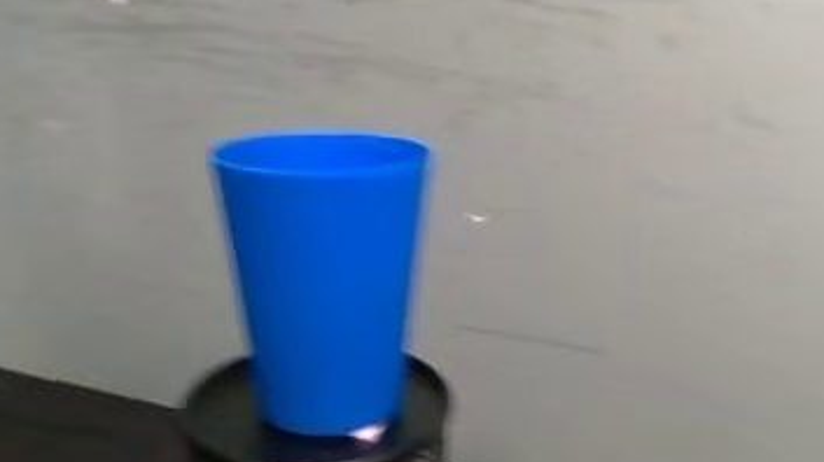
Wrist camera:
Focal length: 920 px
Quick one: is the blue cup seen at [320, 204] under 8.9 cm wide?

yes

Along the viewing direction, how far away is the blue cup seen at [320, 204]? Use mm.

Roughly 241 mm.

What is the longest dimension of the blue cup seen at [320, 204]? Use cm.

Maybe 9.4 cm.

